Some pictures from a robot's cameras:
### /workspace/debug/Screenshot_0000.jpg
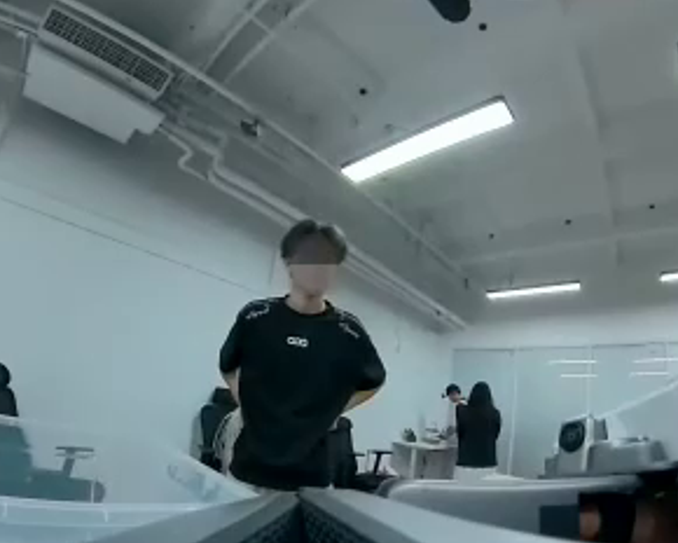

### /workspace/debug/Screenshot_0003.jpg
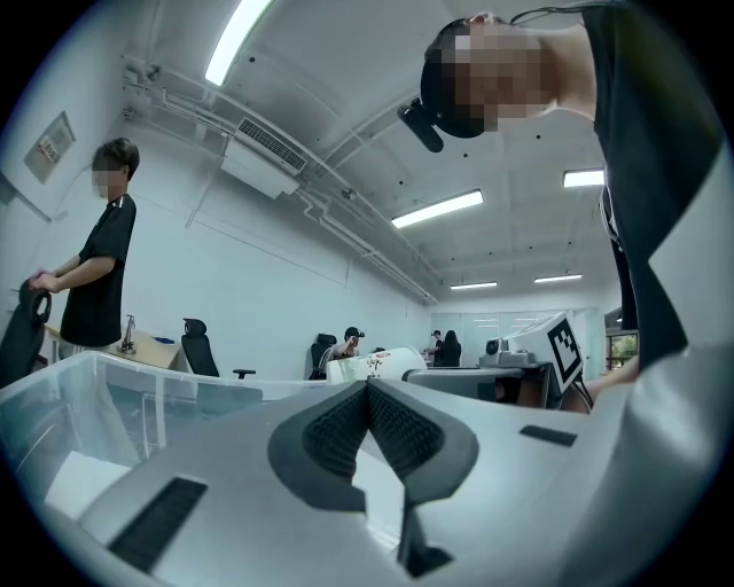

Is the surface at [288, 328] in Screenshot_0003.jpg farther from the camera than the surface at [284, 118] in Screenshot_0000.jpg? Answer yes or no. No
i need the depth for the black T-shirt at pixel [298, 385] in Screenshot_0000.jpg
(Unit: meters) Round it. Approximately 1.1 meters
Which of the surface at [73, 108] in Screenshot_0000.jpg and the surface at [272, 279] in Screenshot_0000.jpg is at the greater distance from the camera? The surface at [272, 279] in Screenshot_0000.jpg
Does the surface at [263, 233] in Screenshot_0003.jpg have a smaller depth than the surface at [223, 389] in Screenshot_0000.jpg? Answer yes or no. Yes
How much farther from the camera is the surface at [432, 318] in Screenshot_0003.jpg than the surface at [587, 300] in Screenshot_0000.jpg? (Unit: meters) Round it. 0.9 meters
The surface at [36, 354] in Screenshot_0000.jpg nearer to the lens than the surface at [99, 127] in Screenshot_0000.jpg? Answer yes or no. Yes
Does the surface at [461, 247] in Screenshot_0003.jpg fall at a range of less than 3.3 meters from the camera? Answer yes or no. No
